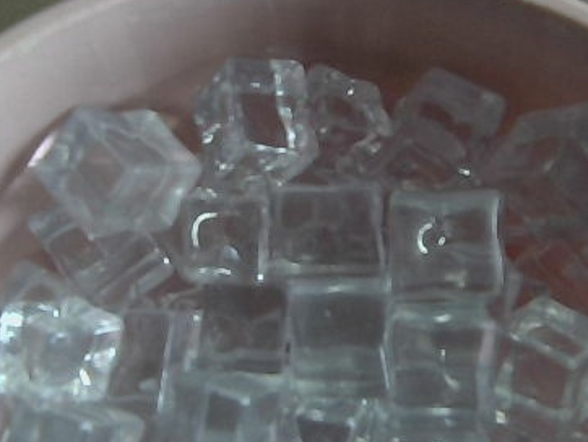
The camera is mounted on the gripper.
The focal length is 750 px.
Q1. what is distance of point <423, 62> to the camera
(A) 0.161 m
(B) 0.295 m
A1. (A)

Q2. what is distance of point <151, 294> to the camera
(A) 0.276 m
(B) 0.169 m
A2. (B)

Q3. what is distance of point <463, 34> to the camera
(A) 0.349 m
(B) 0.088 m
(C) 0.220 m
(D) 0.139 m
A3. (D)

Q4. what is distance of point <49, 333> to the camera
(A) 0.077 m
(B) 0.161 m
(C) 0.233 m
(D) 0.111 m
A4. (B)

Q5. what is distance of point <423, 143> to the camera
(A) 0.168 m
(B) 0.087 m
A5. (A)

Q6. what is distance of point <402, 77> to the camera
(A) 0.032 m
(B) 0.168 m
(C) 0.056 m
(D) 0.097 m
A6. (B)

